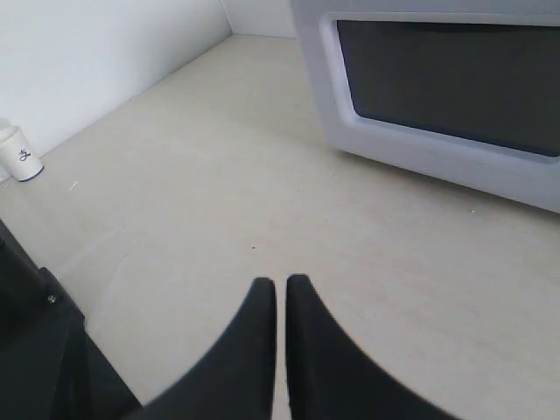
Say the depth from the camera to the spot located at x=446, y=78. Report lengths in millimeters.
Relative to the camera, the spot located at x=446, y=78 sits at a depth of 415 mm.
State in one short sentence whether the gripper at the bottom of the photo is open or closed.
The gripper looks nearly closed, with only a narrow gap between its fingers.
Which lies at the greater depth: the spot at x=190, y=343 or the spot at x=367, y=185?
Comparing the spot at x=367, y=185 and the spot at x=190, y=343, the more distant object is the spot at x=367, y=185.
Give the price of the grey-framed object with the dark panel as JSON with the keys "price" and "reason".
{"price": null, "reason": "The price can't be told from the photo."}
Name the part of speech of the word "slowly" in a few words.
An adverb
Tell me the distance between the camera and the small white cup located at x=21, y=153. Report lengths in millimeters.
The estimated depth of the small white cup located at x=21, y=153 from the camera is 790 mm.
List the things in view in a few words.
Pale surface, white cylindrical object, grey frame with dark panel, white wall, black gripper, black object at left
